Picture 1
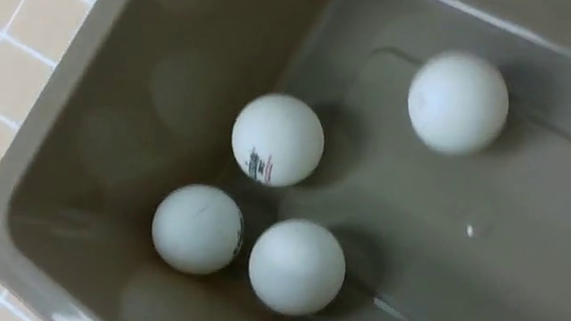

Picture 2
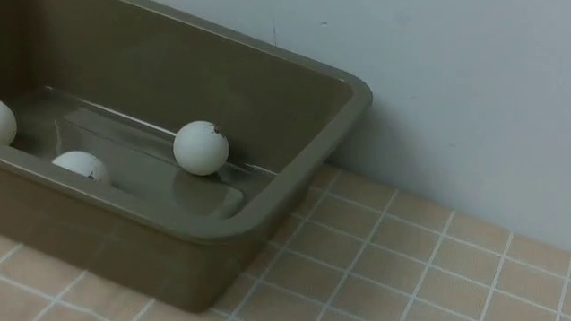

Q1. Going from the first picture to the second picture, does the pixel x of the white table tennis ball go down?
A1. Yes.

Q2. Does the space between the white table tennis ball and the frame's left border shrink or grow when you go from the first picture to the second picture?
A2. Shrink.

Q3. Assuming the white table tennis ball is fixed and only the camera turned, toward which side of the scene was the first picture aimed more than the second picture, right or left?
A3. Left.

